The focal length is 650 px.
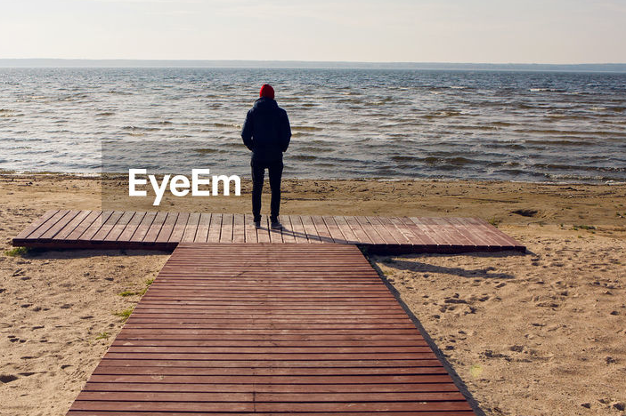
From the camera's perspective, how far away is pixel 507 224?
12.1m

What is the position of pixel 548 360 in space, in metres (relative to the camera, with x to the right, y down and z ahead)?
(2.07, 1.34, 5.89)

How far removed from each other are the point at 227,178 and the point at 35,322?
1072cm

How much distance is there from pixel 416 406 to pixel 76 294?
4.46m

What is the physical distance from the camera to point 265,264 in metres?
7.81

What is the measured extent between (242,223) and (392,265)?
2561 millimetres

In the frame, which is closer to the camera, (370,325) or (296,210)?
(370,325)

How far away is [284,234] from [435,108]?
3360 centimetres

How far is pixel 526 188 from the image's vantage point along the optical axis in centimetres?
1617

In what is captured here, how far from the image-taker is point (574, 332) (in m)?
6.52

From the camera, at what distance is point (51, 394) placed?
4900 millimetres

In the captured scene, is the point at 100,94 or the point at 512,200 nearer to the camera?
the point at 512,200

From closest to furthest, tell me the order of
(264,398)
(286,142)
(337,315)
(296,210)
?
(264,398) → (337,315) → (286,142) → (296,210)

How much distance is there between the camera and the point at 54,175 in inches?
681

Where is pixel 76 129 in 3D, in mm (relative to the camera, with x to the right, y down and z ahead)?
(-10492, -3490, 27865)

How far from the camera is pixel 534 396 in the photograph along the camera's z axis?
523cm

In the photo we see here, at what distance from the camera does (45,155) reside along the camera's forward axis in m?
20.9

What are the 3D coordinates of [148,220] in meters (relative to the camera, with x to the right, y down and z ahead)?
(-2.59, 0.20, 10.00)

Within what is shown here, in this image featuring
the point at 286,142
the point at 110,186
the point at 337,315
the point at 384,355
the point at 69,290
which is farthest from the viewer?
the point at 110,186

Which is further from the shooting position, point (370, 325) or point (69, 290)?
point (69, 290)

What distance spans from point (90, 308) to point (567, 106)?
43376 mm

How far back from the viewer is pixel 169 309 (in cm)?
605

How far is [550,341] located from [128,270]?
16.3 feet
